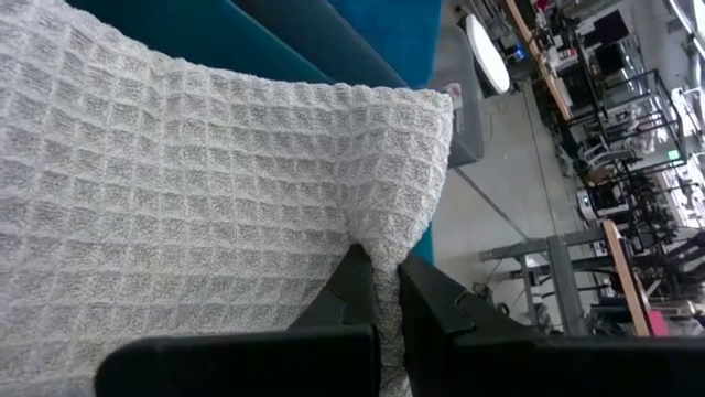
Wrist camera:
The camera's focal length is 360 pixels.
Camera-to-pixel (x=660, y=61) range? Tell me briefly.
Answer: Estimated at 4.46m.
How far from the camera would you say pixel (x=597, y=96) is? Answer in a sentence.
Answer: That's 4.84m.
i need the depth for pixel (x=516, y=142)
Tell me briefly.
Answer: Roughly 4.07m from the viewpoint.
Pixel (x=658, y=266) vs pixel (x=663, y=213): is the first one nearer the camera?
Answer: yep
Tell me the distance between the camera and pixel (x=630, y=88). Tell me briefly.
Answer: Roughly 4.67m from the viewpoint.
